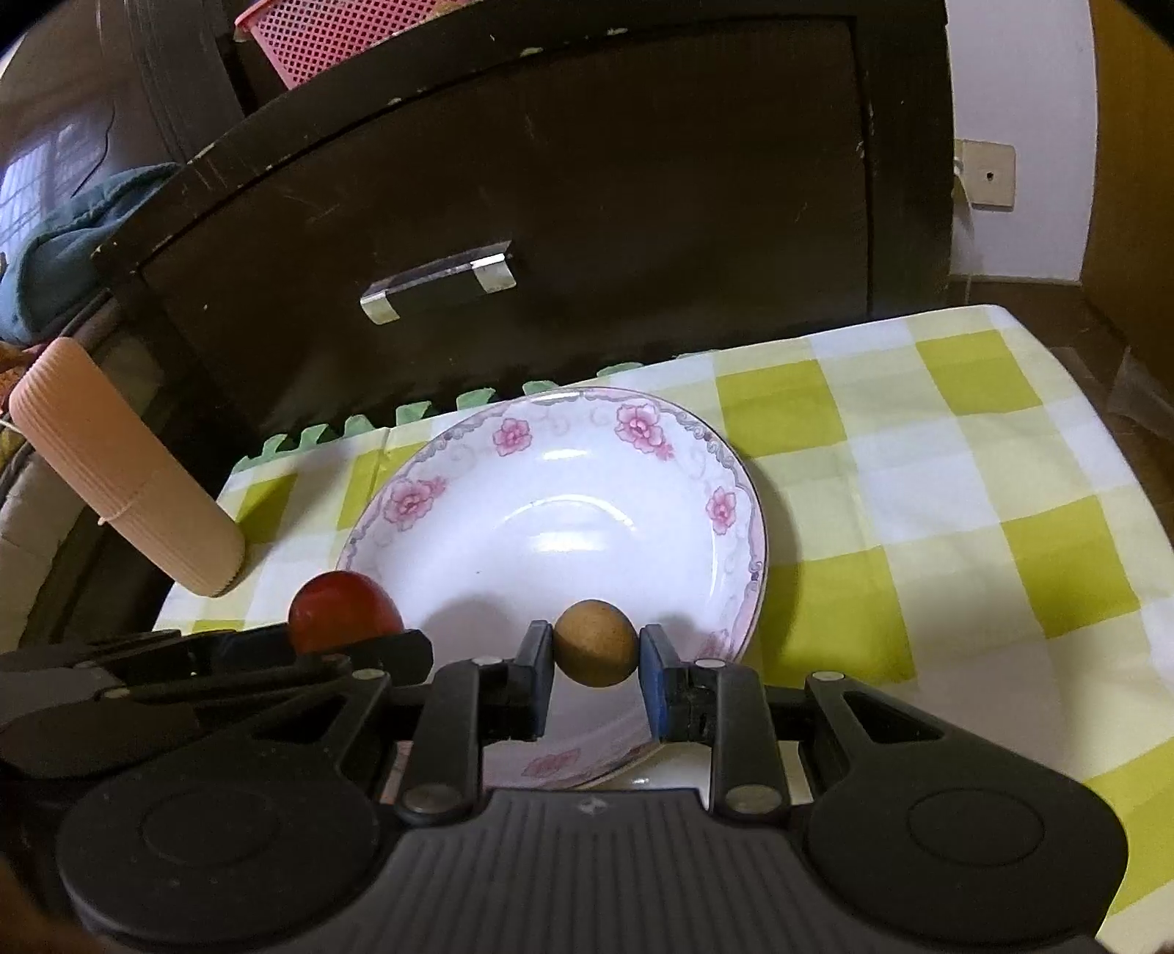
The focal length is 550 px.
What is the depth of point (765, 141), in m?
0.20
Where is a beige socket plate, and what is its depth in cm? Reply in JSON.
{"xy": [986, 175], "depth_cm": 44.6}
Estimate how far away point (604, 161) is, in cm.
21.4
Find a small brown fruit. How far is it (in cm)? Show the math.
Location: (594, 643)
Edges: (594, 599), (597, 687)
Span in the image = √((597 − 594)² + (687 − 599)²) = 88 px
True span ≈ 2.3 cm
Distance from the camera = focal length × true span / span in the image = 550 × 2.3 / 88 = 14.4 cm
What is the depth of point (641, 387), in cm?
28.2
